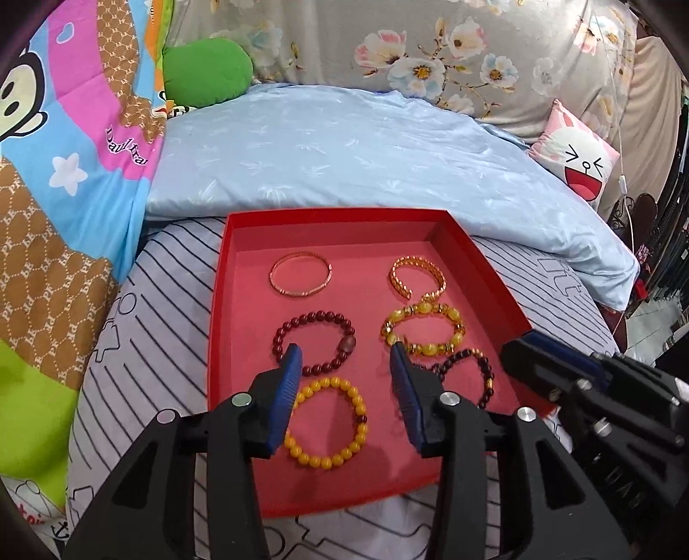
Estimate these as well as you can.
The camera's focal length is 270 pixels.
Query: Report the depth value at the spot at (408, 113).
Result: Roughly 71.6 cm from the viewpoint.
Query: Give the 3D distance separating the spot at (212, 210) and the spot at (222, 343).
Result: 17.8 cm
Query: The spot at (222, 343) — depth?
Result: 16.7 cm, roughly.
Query: How far does the spot at (566, 240) lie from the point of view of this shot?
Result: Approximately 35.2 cm.
Query: Which is closest to the camera between the spot at (553, 367) and the spot at (212, 210)?
Result: I'd say the spot at (553, 367).
